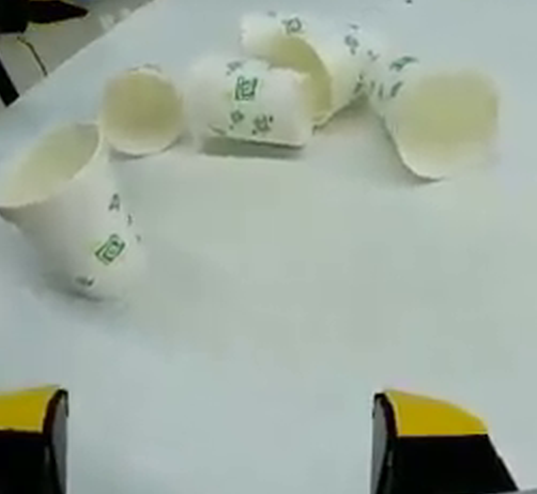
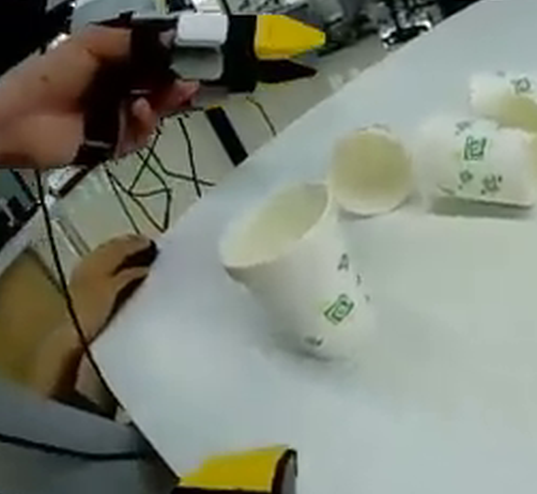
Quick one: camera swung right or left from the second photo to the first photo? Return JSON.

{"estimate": "right"}

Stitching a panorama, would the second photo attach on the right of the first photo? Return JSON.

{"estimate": "no"}

